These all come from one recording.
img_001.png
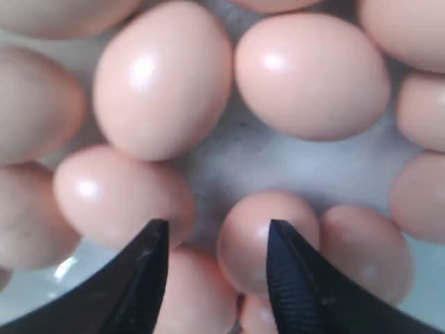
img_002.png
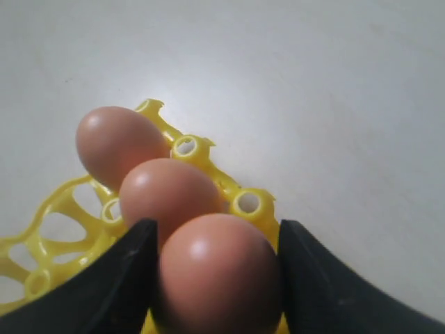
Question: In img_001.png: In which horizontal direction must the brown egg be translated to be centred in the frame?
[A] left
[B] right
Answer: A

